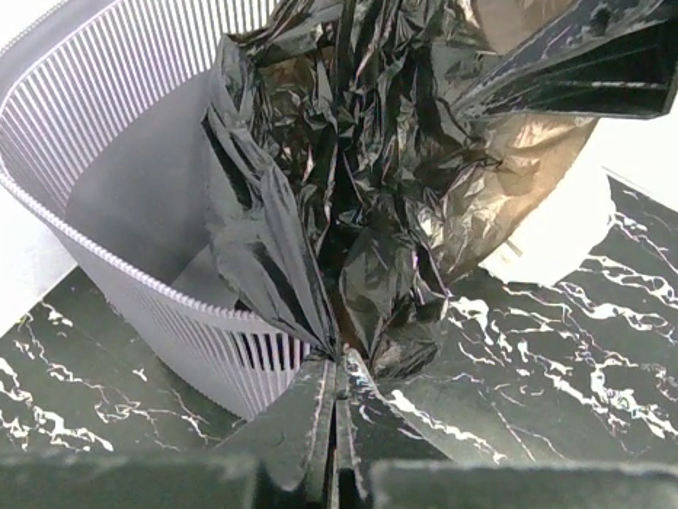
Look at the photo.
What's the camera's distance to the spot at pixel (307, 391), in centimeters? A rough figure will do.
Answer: Roughly 11 cm from the viewpoint.
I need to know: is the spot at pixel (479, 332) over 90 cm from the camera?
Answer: No
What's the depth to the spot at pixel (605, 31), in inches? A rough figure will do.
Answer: Estimated at 7 in.
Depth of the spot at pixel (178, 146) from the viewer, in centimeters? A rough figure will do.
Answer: It's about 48 cm away.
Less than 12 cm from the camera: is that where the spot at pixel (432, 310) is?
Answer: No
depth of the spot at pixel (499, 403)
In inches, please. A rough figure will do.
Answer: Estimated at 21 in.
